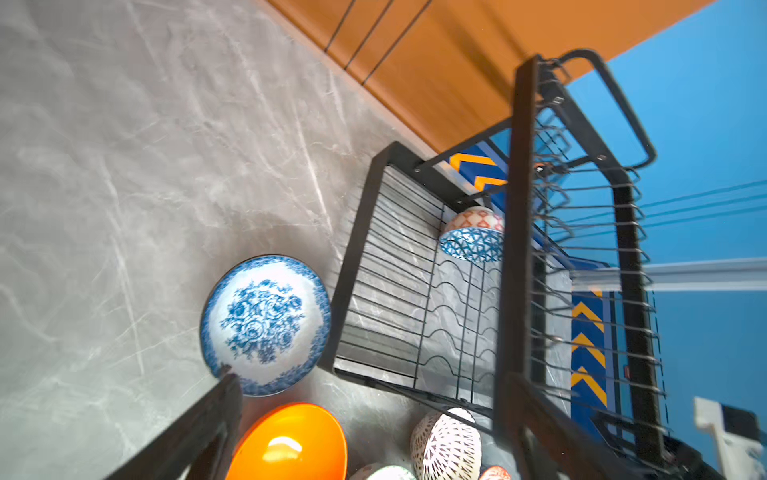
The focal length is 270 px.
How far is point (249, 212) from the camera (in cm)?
30.9
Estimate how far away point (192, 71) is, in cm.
30.0
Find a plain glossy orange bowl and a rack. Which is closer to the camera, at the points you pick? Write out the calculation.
Plain glossy orange bowl: at (294, 444), depth ≈ 27.5 cm
Rack: at (451, 332), depth ≈ 45.6 cm
Comparison: 27.5 < 45.6
Closer to the camera: plain glossy orange bowl
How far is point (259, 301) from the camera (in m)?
0.294
